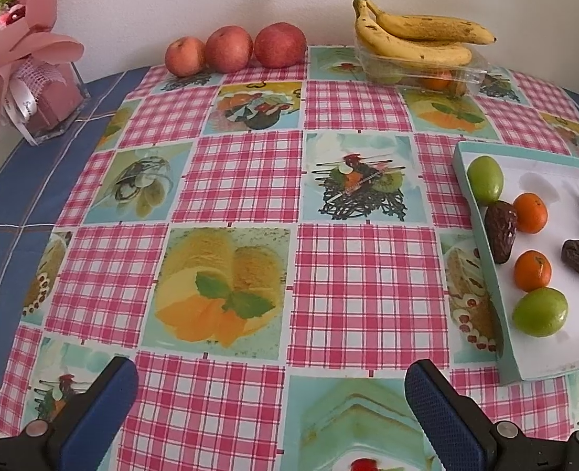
Prompt: what depth is the point at (121, 318) at
Response: About 24.4 centimeters

Prompt: Give me the depth of the point at (163, 321).
Response: About 24.1 centimeters

Prompt: Tell me the distance between the point at (354, 422) and the point at (453, 294).
Response: About 12.6 centimeters

Prompt: Please identify which of the point at (453, 294) and the point at (189, 45) is nearest the camera.
Response: The point at (453, 294)

Prompt: How far is the point at (37, 117) from the point at (510, 199)?
Response: About 67.8 centimeters

